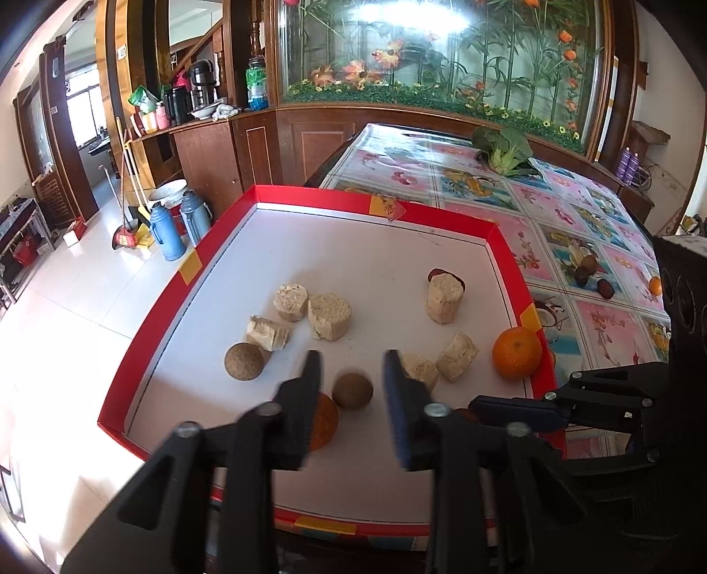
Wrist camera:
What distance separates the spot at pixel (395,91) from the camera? 105.7 cm
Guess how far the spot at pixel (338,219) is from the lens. 26.6 cm
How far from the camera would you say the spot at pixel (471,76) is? 92.9 cm
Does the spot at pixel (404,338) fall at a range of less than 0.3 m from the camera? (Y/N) Y
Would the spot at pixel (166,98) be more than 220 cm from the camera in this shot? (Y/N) N
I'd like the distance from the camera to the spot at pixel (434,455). 6.2 cm
